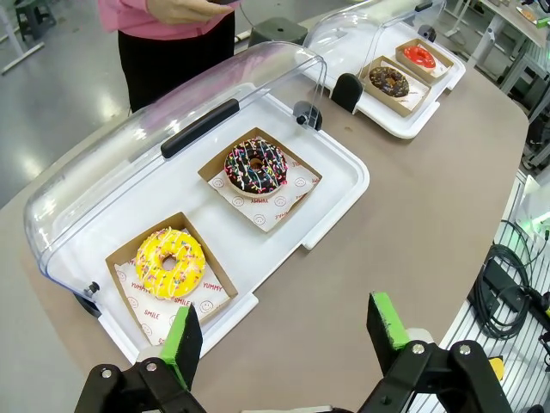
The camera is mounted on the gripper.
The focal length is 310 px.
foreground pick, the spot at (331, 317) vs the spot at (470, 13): The spot at (331, 317).
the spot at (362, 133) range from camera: 56.2 centimetres.
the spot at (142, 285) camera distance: 38.7 centimetres.
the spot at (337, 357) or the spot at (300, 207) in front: The spot at (337, 357).
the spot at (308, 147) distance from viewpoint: 52.5 centimetres.
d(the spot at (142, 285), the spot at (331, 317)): 26.3 centimetres.
